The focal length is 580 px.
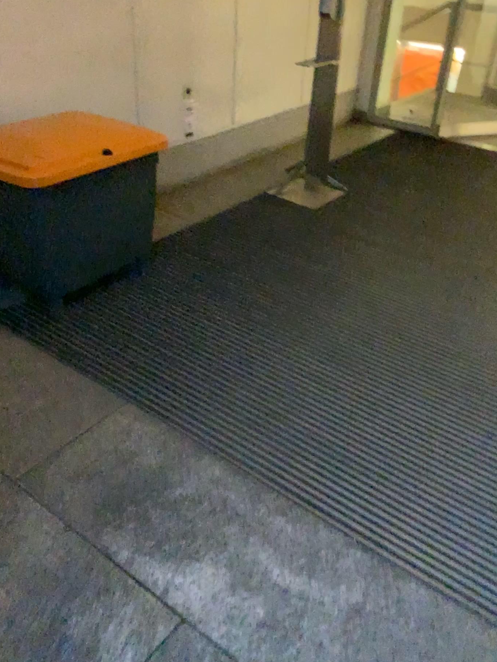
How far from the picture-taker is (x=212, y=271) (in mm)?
3034

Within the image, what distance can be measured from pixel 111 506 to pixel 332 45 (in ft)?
9.89

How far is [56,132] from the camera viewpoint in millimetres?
2491

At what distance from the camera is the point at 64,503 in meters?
1.75

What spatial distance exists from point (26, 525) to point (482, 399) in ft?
5.58

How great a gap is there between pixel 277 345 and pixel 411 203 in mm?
2018

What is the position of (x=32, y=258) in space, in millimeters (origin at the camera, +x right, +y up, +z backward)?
(-887, 299, -2370)

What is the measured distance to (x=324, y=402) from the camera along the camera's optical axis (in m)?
2.21

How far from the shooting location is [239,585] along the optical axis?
1.56 m

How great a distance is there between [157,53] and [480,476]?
9.35 ft

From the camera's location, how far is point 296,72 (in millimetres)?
4663

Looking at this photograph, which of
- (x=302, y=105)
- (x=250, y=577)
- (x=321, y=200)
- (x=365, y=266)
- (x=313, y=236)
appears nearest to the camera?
(x=250, y=577)

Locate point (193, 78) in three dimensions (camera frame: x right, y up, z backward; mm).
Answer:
(-351, 1606, -3662)

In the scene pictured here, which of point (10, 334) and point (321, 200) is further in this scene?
point (321, 200)

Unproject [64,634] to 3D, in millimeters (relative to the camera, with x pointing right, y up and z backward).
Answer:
(-451, -746, -1426)

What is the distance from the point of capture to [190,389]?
2.24 meters

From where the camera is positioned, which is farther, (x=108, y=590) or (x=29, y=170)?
(x=29, y=170)

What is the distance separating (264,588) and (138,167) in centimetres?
182

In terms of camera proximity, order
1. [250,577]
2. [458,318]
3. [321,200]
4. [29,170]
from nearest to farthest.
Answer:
1. [250,577]
2. [29,170]
3. [458,318]
4. [321,200]

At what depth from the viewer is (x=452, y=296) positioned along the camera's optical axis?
2.94 metres

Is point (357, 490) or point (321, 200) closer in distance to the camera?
point (357, 490)

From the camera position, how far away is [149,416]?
2.09 metres

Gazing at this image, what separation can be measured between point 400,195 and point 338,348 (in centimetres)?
203
